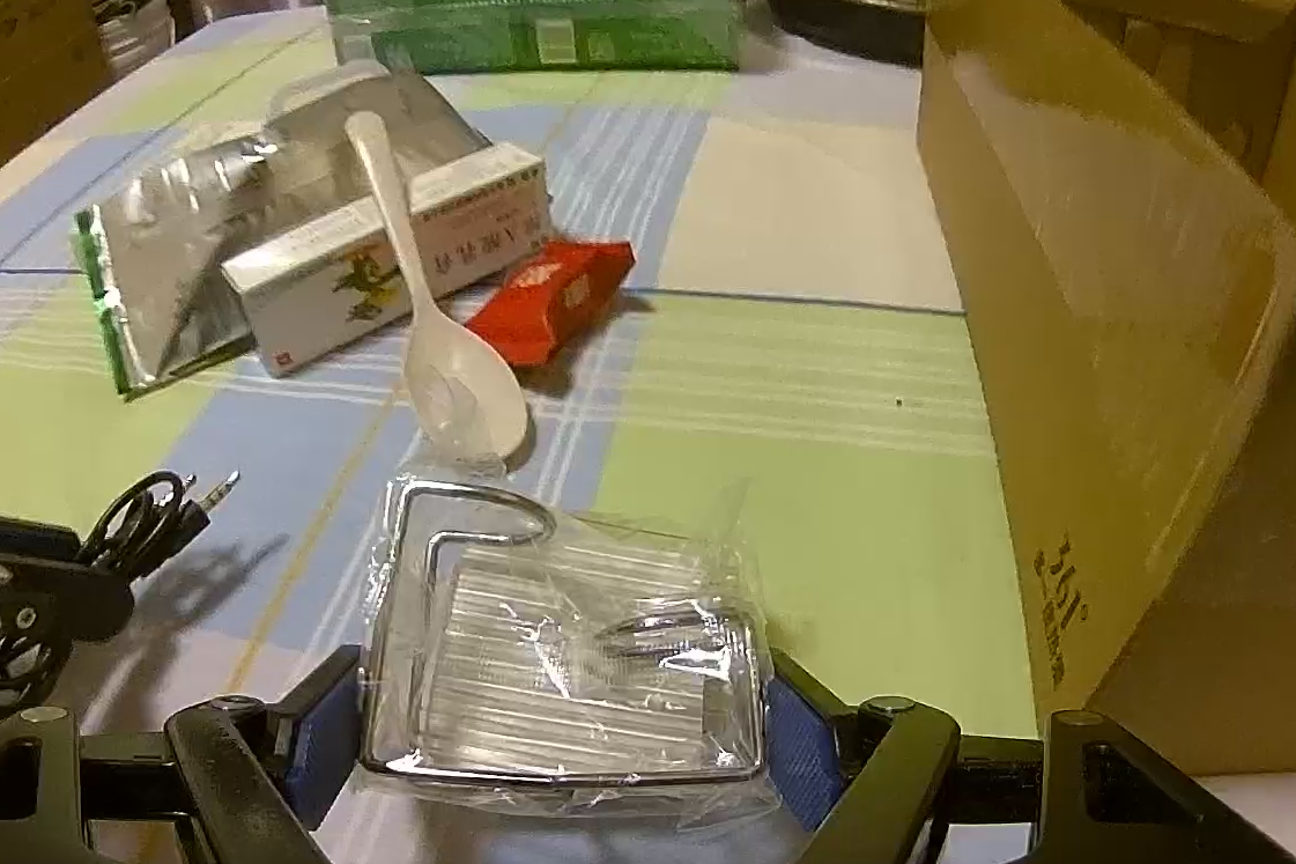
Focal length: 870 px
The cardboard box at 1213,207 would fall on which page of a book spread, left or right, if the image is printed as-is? right
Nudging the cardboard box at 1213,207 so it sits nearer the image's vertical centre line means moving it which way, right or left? left
